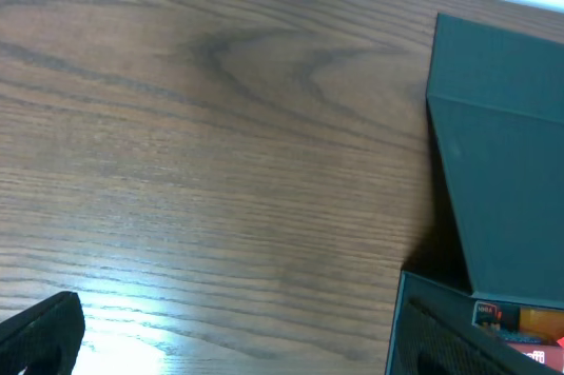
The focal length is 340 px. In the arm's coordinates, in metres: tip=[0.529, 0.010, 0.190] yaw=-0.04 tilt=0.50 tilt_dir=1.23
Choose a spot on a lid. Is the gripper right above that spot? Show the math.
Lid: at (501, 72)
Going straight down, the gripper lands at: (198, 234)
Gap right in the image ≈ 0.288 m
Gap up in the image ≈ 0.156 m
Image right, in the arm's axes = (cos(yaw), sin(yaw)) = (cos(-0.04), sin(-0.04)) = (0.999, -0.040)
Image up, in the arm's axes = (-sin(yaw), cos(yaw)) = (0.040, 0.999)
Move = gap right × image right + gap up × image up = 0.288 × (0.999, -0.040) + 0.156 × (0.040, 0.999) = (0.294, 0.144) m
Target = tip + move = (0.529, 0.010) + (0.294, 0.144) = (0.823, 0.154) m
Length of the move = √(0.294² + 0.144²) = 0.327 m
Lined up (within 0.02 m)? 0.327 ≥ 0.02, so no
